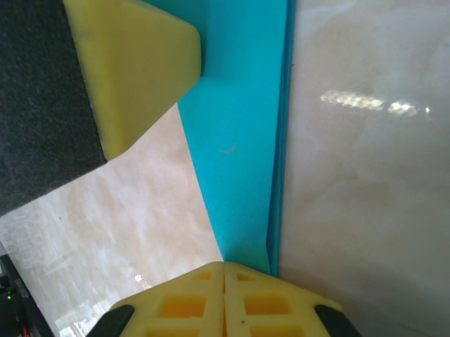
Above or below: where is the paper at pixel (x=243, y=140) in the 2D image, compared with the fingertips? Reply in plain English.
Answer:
The paper at pixel (x=243, y=140) appears above the fingertips in the 2D image.
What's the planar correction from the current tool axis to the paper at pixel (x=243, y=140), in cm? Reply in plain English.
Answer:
The sideways and vertical offset from the gripper's axis to the paper at pixel (x=243, y=140) is 0.4 centimetres right and 4.7 centimetres up.
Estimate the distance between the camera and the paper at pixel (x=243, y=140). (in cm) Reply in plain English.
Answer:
Seen from the camera, the paper at pixel (x=243, y=140) lies at a depth of 7.5 centimetres.
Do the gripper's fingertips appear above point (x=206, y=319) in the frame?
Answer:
Yes.
